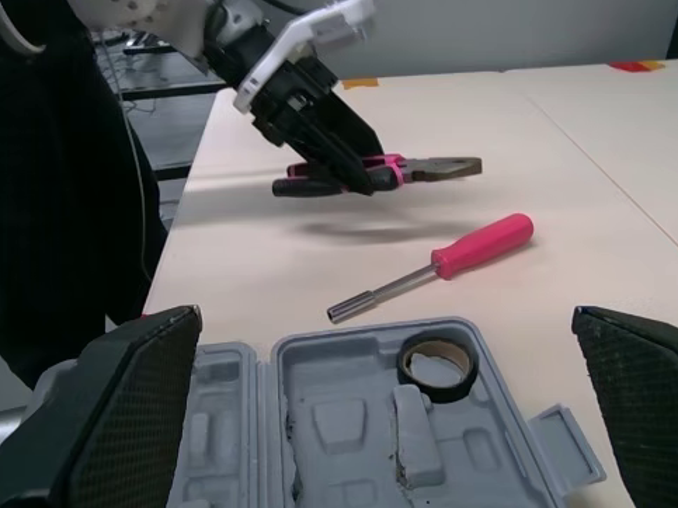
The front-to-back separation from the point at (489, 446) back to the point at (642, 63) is 50 cm.
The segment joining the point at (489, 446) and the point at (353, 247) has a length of 19 cm.
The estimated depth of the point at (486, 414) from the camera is 27 cm.
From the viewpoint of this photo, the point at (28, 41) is 35 cm away.
